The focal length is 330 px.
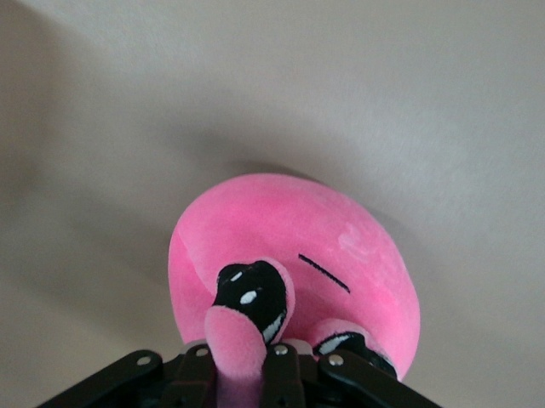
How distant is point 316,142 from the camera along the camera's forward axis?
27.6 centimetres

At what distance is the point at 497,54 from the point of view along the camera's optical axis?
0.241 metres

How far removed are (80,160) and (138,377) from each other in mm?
278

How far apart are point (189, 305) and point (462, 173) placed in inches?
8.88

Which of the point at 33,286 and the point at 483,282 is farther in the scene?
the point at 33,286

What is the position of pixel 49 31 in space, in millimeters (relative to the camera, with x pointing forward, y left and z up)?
(301, 207, 160)

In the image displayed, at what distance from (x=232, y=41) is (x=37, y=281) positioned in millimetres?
322

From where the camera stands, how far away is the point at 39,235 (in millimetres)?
342

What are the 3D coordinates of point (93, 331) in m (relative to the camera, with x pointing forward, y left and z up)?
(0.351, 0.195, -0.135)

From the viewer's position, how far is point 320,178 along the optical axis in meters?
0.280

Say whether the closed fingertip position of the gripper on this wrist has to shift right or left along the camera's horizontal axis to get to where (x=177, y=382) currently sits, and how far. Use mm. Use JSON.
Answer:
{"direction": "left", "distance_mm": 17}

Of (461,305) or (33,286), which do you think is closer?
(461,305)

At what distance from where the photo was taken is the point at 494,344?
0.910 feet

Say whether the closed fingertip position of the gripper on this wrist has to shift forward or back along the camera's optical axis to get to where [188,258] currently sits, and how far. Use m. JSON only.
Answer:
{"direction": "forward", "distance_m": 0.025}

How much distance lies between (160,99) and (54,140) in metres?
0.120

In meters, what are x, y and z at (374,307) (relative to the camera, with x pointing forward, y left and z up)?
(0.171, -0.052, -0.053)

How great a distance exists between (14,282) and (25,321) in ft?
0.152

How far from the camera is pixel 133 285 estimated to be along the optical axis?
33.2 cm

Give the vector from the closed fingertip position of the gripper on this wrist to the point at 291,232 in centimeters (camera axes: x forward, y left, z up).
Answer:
(0.6, -2.0, 4.6)

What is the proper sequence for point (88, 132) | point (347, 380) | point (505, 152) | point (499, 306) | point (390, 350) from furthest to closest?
point (88, 132)
point (499, 306)
point (505, 152)
point (390, 350)
point (347, 380)

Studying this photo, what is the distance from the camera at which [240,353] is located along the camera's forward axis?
0.345ft

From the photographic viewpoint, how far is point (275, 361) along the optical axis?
0.355ft

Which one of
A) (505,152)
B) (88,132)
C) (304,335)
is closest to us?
(304,335)

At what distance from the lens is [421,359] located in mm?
291

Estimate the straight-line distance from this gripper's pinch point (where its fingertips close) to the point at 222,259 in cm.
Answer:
3.6

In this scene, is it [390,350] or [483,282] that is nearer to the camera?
[390,350]

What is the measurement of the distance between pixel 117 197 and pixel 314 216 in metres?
0.225
